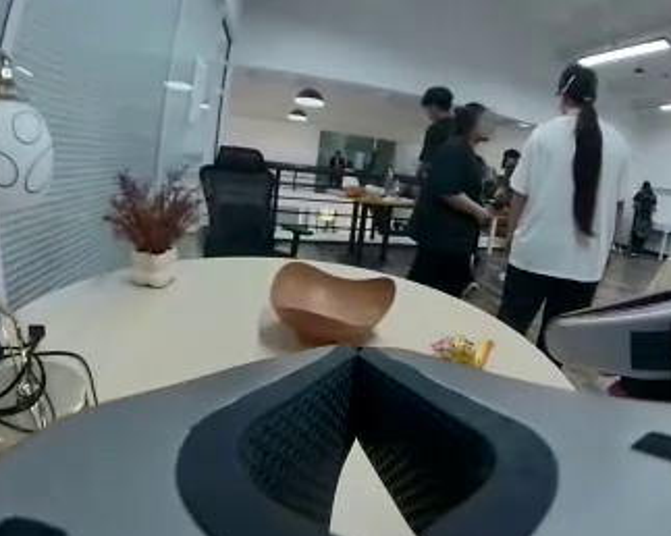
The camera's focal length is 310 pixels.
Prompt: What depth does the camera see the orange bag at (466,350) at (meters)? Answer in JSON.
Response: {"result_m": 0.50}

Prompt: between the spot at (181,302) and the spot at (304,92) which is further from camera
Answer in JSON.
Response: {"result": "spot at (304,92)"}

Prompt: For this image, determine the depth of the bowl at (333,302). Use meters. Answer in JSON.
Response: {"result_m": 0.66}

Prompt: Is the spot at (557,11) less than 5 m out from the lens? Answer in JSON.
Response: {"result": true}

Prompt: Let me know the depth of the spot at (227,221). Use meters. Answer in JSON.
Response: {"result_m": 1.90}

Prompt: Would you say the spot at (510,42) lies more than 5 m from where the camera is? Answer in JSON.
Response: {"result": false}

